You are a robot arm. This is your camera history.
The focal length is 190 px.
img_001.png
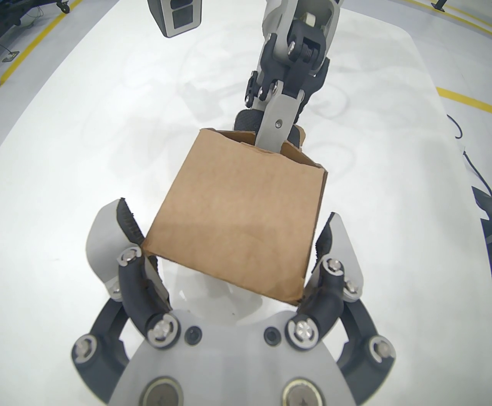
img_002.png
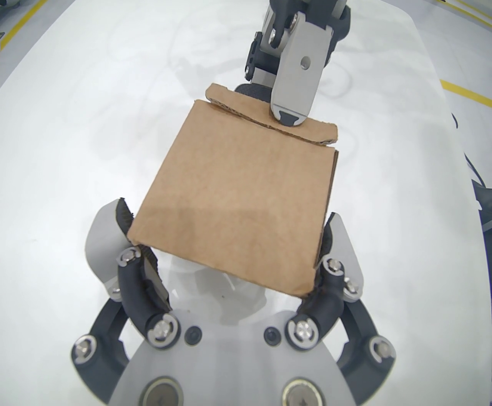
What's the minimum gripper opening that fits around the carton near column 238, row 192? 8.4 centimetres
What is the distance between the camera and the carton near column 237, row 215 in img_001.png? 9.2 centimetres
